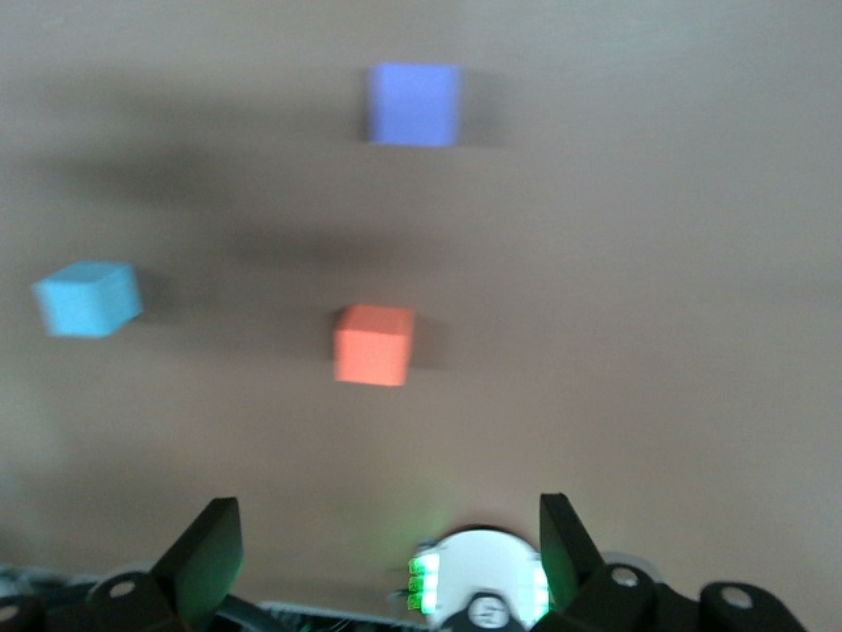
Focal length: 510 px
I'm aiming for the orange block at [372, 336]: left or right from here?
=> Left.
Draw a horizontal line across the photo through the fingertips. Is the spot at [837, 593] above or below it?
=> Below.
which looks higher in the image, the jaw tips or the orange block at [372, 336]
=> The orange block at [372, 336].
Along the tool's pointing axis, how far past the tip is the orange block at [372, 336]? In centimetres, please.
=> About 34.4 cm.
